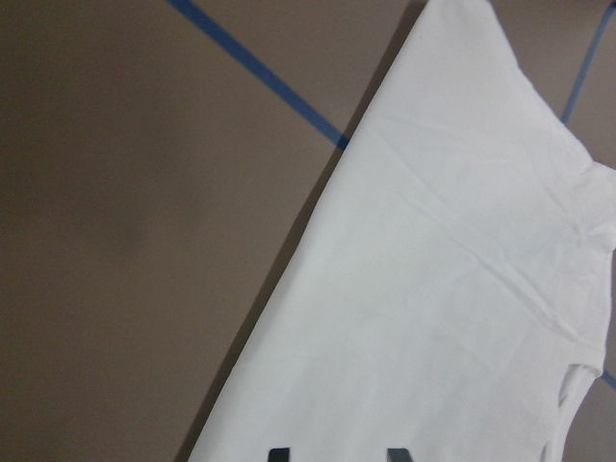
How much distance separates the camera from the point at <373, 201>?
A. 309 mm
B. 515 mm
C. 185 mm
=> A.
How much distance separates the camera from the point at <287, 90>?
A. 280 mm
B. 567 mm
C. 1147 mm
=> A.
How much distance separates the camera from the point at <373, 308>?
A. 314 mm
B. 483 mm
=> A.
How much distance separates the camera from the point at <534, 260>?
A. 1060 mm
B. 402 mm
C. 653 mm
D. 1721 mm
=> B.
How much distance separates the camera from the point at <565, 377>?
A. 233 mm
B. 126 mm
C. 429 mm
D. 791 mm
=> C.
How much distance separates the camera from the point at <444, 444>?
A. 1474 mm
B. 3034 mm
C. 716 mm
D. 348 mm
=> D.
